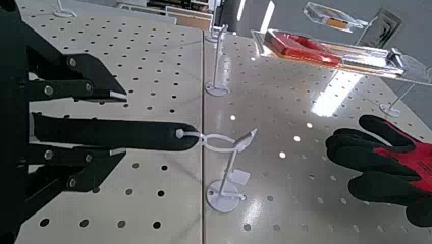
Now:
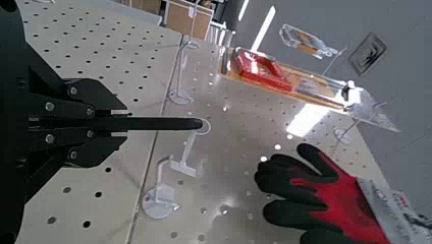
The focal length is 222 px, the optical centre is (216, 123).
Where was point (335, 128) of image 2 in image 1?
[379, 102]
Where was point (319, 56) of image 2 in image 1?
[349, 30]
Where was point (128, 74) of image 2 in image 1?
[161, 73]
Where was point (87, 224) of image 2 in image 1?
[157, 224]
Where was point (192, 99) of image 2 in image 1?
[228, 89]
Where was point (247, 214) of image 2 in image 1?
[316, 198]
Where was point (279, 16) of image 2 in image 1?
[278, 10]
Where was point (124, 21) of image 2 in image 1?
[144, 25]
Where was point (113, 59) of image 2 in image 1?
[143, 60]
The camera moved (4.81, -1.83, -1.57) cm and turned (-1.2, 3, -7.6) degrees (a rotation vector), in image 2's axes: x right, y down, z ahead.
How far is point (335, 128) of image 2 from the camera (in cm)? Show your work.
In image 1: (379, 102)
Lens distortion: small
With the camera's turn undone = (379, 102) rotated by (1.2, -3, 7.6) degrees = (364, 118)
Parallax in x = 364 - 335 = 29 px
Pixels from centre = 364 - 216 = 148 px
Depth = (focal length * move right - pixels from centre * move ahead) / parallax = (222 * 4.81 - 148 * (-1.57)) / 29 = (1067.82 - (-232.36)) / 29 = 1300.18 / 29 = 44.8 cm
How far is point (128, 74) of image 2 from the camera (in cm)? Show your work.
In image 1: (161, 73)
Lens distortion: small
With the camera's turn undone = (161, 73) rotated by (1.2, -3, 7.6) degrees = (156, 60)
Parallax in x = 156 - 128 = 28 px
Pixels from centre = 156 - 216 = -60 px
Depth = (focal length * move right - pixels from centre * move ahead) / parallax = (222 * 4.81 - (-60) * (-1.57)) / 28 = (1067.82 - 94.2) / 28 = 973.62 / 28 = 34.8 cm
